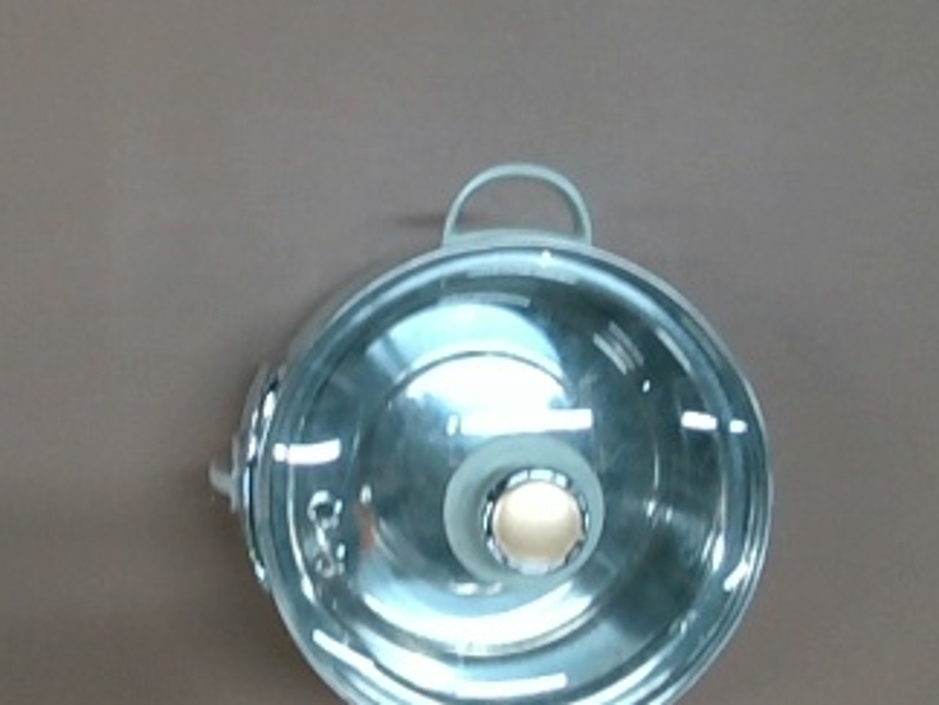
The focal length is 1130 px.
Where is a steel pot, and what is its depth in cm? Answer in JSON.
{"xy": [499, 488], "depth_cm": 47.4}
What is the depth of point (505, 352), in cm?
61.7
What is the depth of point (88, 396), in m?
0.64
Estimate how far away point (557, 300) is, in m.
0.56
